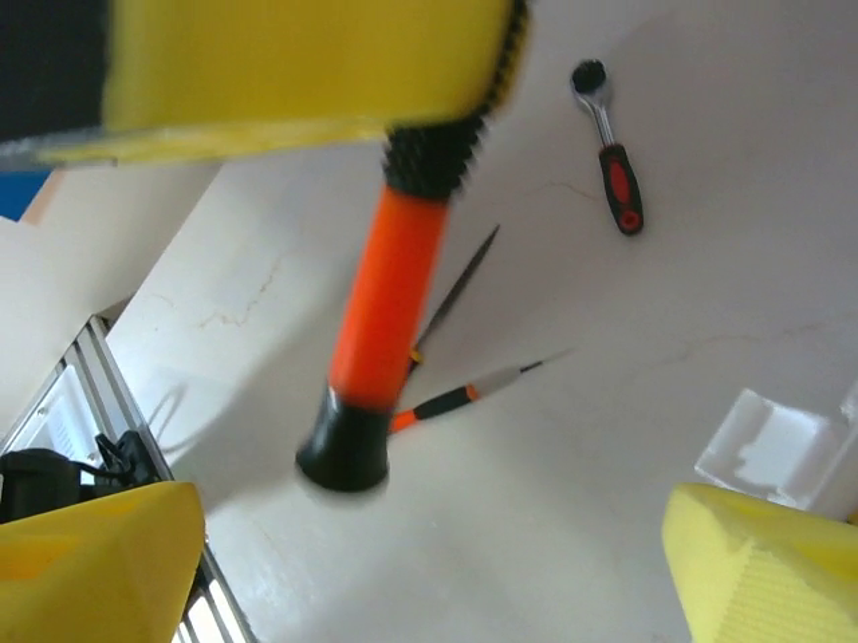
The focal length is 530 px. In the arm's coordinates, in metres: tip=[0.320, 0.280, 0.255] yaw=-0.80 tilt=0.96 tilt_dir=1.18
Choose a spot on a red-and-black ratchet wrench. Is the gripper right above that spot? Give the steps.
Red-and-black ratchet wrench: at (591, 87)
Going straight down, the gripper lands at: (434, 509)
Gap right in the picture: about 0.008 m
Gap up in the picture: about 0.295 m
Picture right, in the arm's axes = (cos(yaw), sin(yaw)) = (cos(-0.80), sin(-0.80)) = (0.697, -0.717)
Picture up, in the arm's axes = (-sin(yaw), cos(yaw)) = (0.717, 0.697)
Move = gap right * picture right + gap up * picture up = 0.008 * (0.697, -0.717) + 0.295 * (0.717, 0.697) = (0.217, 0.200) m
Goal = tip + move = (0.320, 0.280) + (0.217, 0.200) = (0.537, 0.480) m
Length of the move = sqrt(0.217^2 + 0.200^2) = 0.295 m
Lined up (within 0.02 m)? 0.295 >= 0.02, so no
